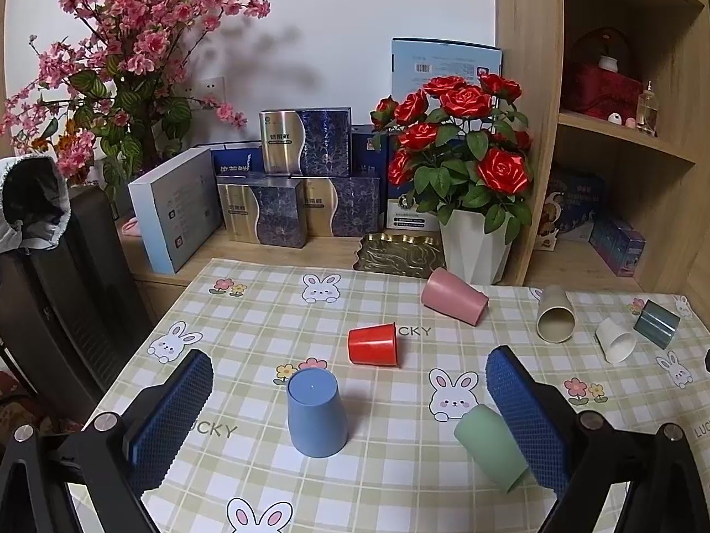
how far between the beige cup located at (557, 320) and the red cup located at (372, 345)
Measure in meters. Just the number.
0.354

Can I get the width of the red cup located at (372, 345) in meters? Just the number.
0.068

Depth comparison between the red cup located at (372, 345) and the beige cup located at (557, 320): which is farther?
beige cup

